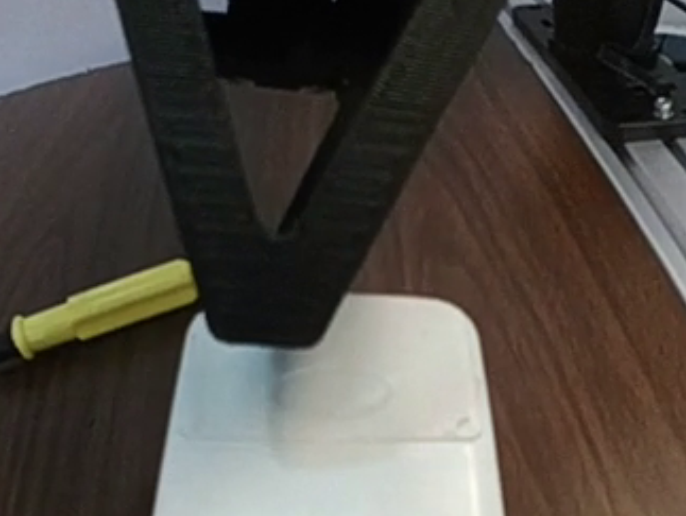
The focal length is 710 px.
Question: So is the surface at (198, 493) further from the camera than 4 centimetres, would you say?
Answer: Yes

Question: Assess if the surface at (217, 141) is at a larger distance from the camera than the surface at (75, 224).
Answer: No

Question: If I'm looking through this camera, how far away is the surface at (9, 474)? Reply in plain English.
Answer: It's about 23.2 centimetres away.

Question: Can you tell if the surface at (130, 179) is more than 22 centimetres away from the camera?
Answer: Yes

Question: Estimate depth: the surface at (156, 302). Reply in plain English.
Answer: 28.3 centimetres.

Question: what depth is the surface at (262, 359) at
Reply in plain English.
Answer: About 12.0 centimetres.

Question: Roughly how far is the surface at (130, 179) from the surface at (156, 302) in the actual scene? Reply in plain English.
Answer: That's roughly 13.2 centimetres.

